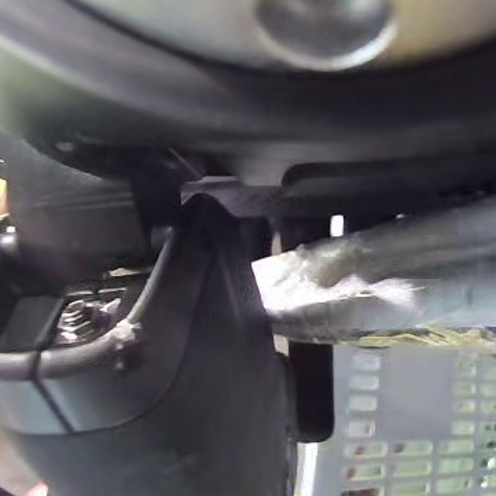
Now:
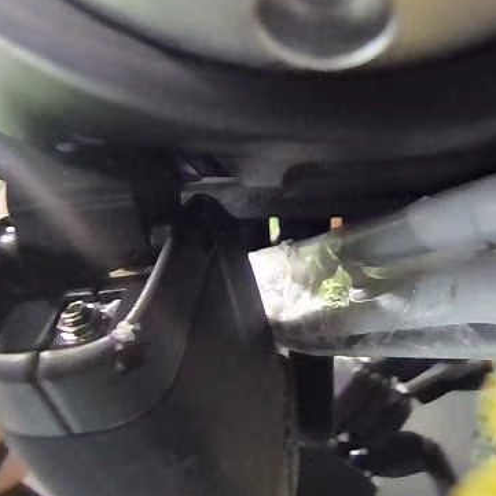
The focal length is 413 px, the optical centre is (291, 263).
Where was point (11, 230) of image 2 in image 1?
on the gripper
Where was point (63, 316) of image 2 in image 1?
on the gripper
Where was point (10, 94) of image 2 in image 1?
on the gripper
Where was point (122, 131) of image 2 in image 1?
on the gripper
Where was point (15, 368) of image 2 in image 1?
on the gripper
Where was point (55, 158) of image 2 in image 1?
on the gripper
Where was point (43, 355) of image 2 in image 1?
on the gripper
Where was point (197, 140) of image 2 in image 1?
on the gripper
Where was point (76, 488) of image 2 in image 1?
on the gripper
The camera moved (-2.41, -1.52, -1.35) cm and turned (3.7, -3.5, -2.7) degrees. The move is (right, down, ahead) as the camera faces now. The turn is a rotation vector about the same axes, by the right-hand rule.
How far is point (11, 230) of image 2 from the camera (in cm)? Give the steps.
Same point in image 1: it moves with the camera, so can't triangulate
Depth: about 6.4 cm
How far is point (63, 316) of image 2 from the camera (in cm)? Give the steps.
Same point in image 1: it moves with the camera, so can't triangulate
Depth: about 5.7 cm
